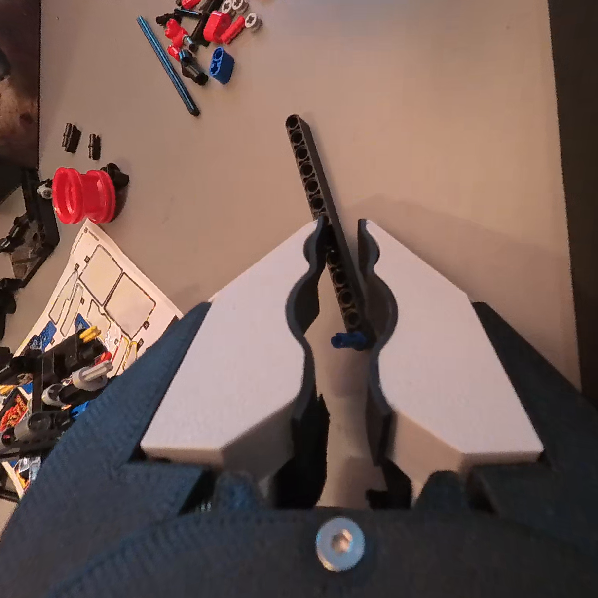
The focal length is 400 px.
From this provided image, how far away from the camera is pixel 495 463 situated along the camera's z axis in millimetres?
62

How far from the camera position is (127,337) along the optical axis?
8.76 inches

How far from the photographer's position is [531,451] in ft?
0.202

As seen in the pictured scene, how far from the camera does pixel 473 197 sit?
12.7 centimetres

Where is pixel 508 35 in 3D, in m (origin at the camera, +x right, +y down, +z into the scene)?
(0.074, -0.092, 0.124)

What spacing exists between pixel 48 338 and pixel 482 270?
0.256 meters

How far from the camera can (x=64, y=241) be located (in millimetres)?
270

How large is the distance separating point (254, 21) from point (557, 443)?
0.213m

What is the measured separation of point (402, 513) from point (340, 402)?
98 mm

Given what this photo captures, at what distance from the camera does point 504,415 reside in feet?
0.220

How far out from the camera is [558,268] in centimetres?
11.2

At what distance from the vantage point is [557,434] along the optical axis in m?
0.063

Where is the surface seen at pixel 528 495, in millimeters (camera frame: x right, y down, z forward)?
(34, 28, 57)

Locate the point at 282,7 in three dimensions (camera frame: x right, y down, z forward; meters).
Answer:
(-0.007, -0.142, 0.184)

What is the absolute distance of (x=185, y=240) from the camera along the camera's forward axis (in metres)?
0.206
